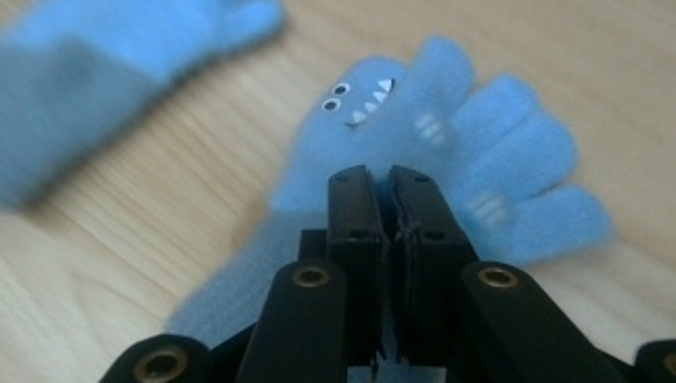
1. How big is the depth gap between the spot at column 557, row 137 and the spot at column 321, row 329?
7.6 centimetres.
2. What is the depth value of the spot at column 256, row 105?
15.9 centimetres.
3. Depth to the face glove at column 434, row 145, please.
13.2 centimetres.
